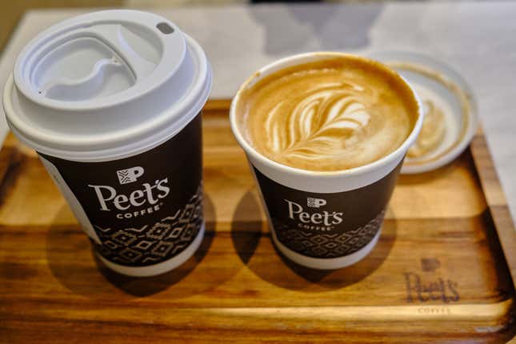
Would you mind estimating how wide the paper coffee cup located at (322, 196) is?
Answer:
3.2 inches
how long is the coffee foam
Answer:
3.4 inches
What's the distance from my viewpoint to the paper coffee cup located at (322, 196)?
Answer:
14.2 inches
I'm curious how long the white cup rim is.
Answer:
3.3 inches
Which is farther from the spot the photo was taken from, the white plastic lid located at (440, 102) or the white cup rim?
Answer:
The white plastic lid
What is the distance between the white cup rim located at (314, 173) and the white plastic lid located at (440, 102), measured point to point?
Answer:
7.3 inches
